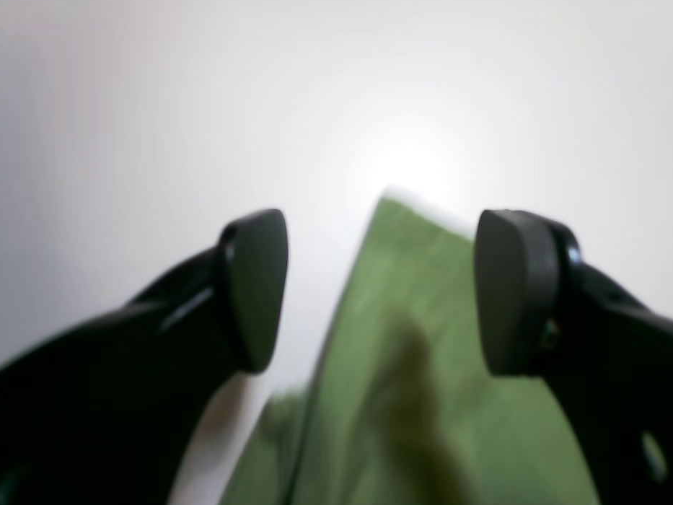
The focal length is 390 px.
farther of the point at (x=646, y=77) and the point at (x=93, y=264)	the point at (x=646, y=77)
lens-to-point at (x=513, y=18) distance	0.210 meters
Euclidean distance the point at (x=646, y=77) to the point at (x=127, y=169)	0.274 meters
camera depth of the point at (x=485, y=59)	0.203 meters
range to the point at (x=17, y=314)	0.169 meters
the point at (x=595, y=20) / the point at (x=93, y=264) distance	0.288 meters
